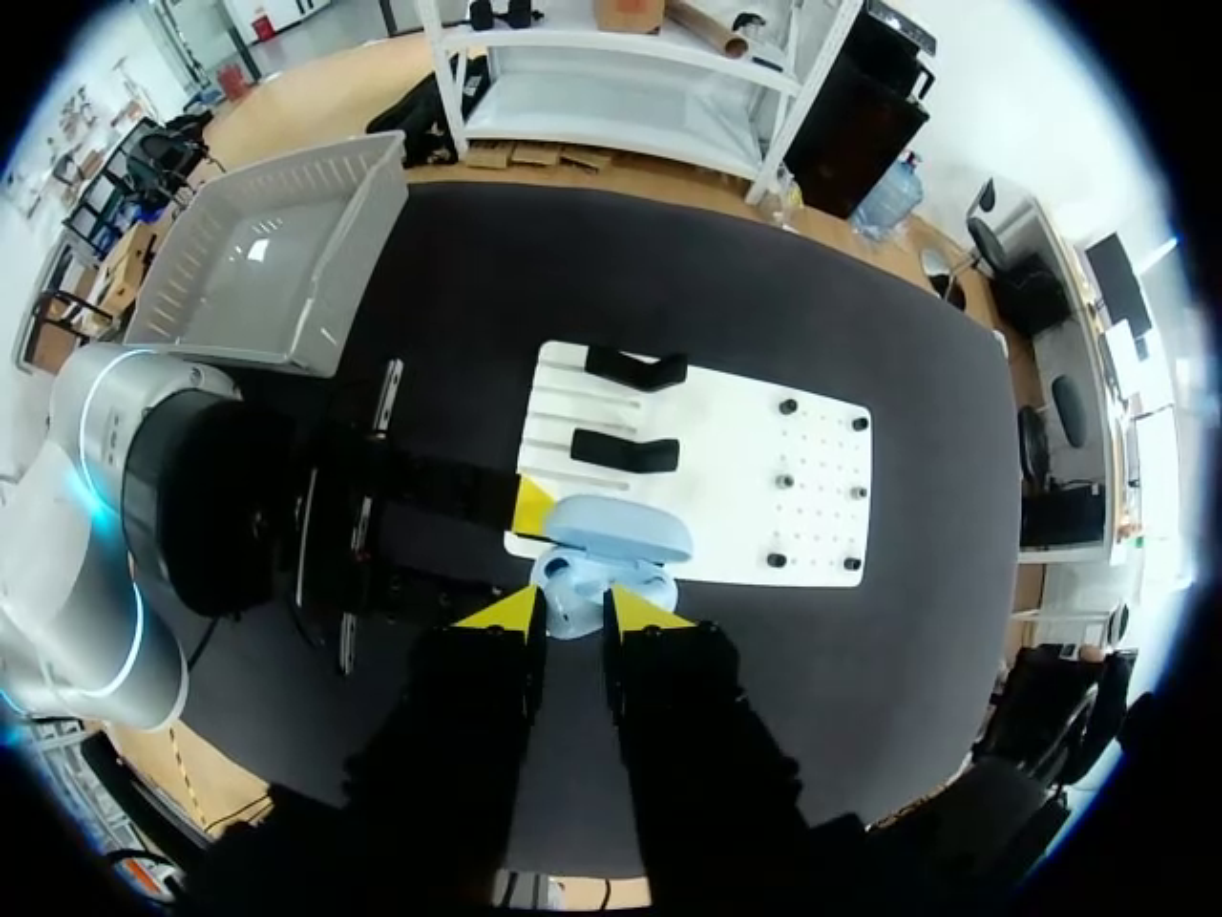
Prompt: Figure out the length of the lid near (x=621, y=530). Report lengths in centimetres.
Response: 4.4

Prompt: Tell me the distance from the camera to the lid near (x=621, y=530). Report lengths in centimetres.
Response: 11.9

